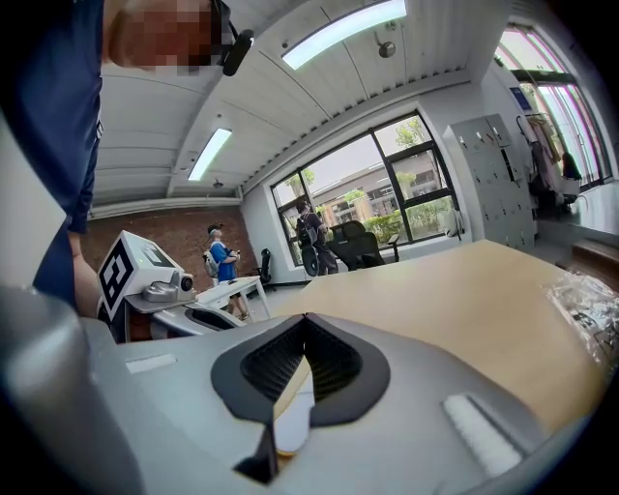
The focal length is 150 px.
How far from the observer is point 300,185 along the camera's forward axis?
308.5 cm

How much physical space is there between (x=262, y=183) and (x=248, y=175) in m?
0.397

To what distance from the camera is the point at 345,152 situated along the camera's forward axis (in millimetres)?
2455

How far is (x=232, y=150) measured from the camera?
208.5 cm

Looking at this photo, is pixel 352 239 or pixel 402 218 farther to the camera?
pixel 402 218

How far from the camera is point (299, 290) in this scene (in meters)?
2.875

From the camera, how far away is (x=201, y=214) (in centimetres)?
295.9

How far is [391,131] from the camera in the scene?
1954 millimetres

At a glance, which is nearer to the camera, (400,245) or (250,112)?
(250,112)

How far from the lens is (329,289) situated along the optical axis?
2.213 feet

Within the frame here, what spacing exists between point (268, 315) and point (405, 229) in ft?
8.057

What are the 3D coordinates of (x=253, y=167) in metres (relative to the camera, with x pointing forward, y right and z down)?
(2.907, -1.165, -1.650)

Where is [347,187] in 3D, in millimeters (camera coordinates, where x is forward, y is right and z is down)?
(2597, 767, -1048)

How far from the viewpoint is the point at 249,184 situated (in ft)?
11.018

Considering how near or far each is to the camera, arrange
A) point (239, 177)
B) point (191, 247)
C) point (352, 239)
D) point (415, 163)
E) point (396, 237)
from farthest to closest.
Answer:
1. point (239, 177)
2. point (191, 247)
3. point (415, 163)
4. point (396, 237)
5. point (352, 239)

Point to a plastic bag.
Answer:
(590, 309)

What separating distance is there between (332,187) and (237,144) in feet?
6.137

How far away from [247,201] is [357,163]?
2.844 m
